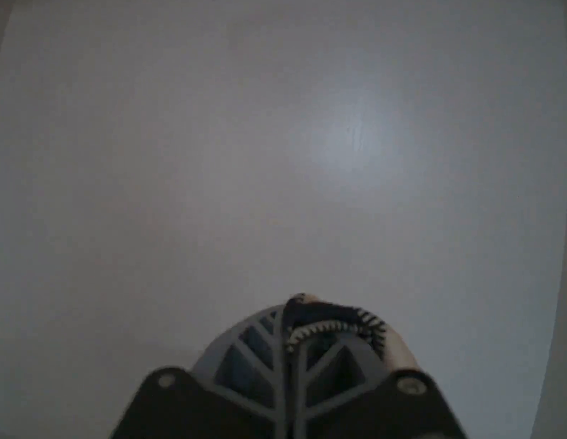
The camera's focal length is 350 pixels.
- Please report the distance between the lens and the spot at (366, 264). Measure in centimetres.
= 46.1
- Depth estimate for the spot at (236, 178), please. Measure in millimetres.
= 491
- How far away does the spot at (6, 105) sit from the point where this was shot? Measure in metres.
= 0.563
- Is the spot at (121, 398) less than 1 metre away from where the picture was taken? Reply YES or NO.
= YES
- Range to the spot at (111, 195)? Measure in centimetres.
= 52.3
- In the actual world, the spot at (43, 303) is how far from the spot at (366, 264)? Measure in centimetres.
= 52.3
